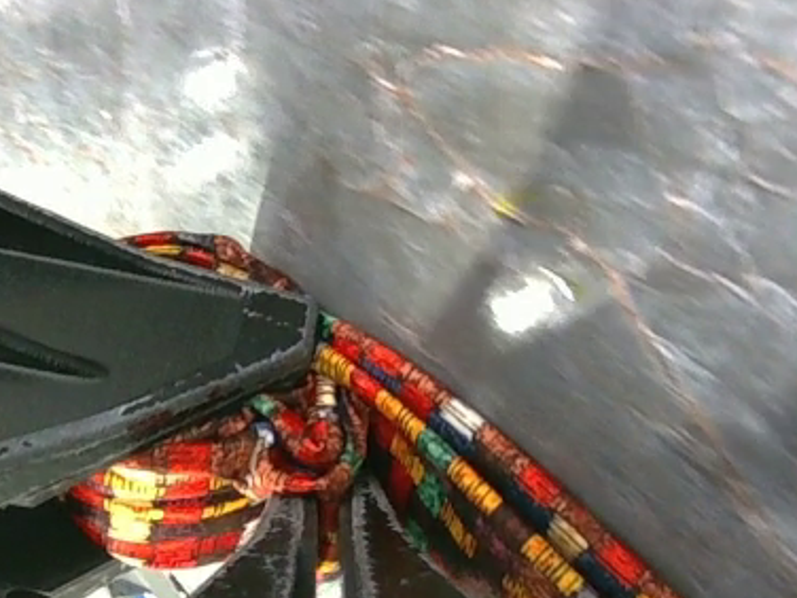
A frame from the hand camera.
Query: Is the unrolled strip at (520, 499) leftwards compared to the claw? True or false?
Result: false
